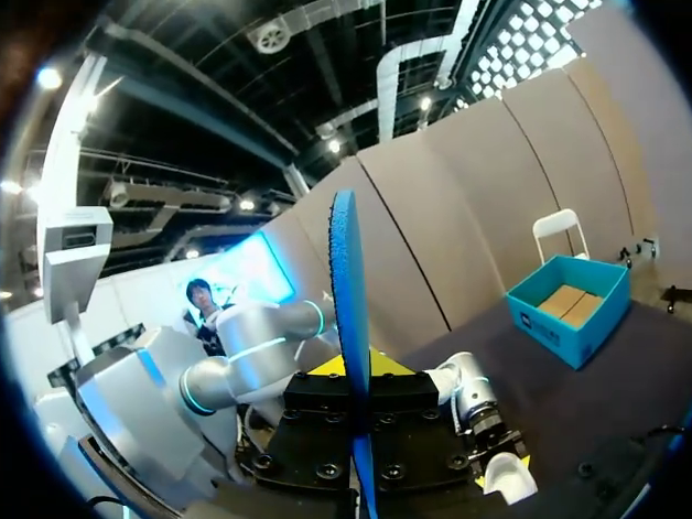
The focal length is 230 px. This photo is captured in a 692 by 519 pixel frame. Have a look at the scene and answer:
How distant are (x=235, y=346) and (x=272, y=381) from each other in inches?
3.62

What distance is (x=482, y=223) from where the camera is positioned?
169.3 cm

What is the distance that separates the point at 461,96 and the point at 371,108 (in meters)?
2.43

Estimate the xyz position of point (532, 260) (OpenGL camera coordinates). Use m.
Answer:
(1.603, 0.002, -1.528)

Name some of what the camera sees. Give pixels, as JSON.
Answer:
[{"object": "insole", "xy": [349, 325]}]

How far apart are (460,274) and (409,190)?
78.4cm

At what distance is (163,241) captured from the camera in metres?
4.22

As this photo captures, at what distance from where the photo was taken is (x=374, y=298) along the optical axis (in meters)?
1.90

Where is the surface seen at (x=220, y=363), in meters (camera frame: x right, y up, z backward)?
(-0.247, -0.197, -0.371)

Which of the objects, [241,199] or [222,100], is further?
[241,199]

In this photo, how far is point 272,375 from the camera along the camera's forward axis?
1.165ft

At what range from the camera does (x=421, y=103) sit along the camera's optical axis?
15.836ft

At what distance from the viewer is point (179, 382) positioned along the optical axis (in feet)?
1.17

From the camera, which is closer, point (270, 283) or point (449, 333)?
point (449, 333)

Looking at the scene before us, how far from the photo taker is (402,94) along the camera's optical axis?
483.4 cm

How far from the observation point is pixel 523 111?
1.20m

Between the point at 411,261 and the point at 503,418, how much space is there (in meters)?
1.34

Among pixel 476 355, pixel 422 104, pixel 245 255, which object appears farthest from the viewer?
pixel 422 104
